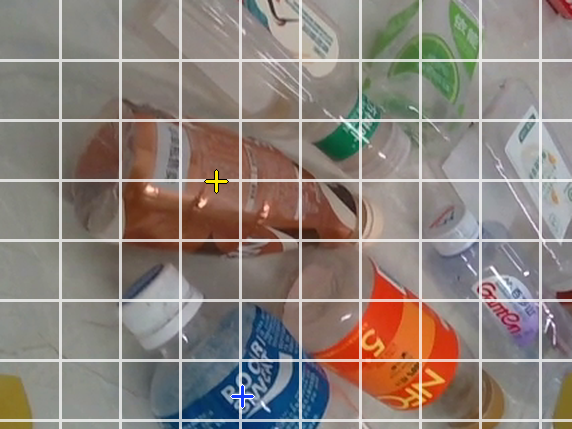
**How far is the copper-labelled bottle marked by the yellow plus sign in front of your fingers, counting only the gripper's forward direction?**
Around 5 inches

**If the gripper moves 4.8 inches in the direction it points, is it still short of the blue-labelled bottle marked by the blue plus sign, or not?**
No

